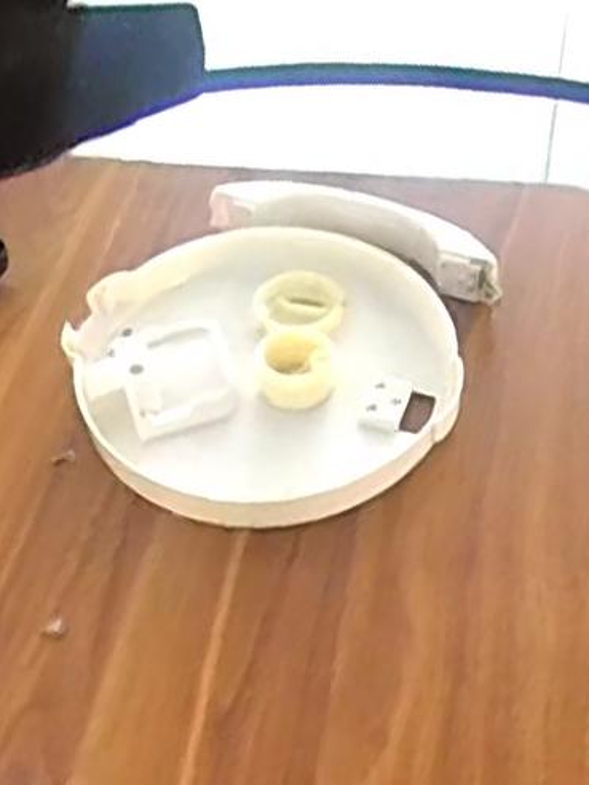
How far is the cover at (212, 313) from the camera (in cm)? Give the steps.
Opposite edges: (71, 377), (465, 377)
Actual size ≈ 21.9 cm
Apparent size = 465 − 71 = 394 px
Focal length ≈ 1090 px
Depth = focal length × actual size ÷ apparent size = 1090 × 21.9 ÷ 394 = 60.6 cm
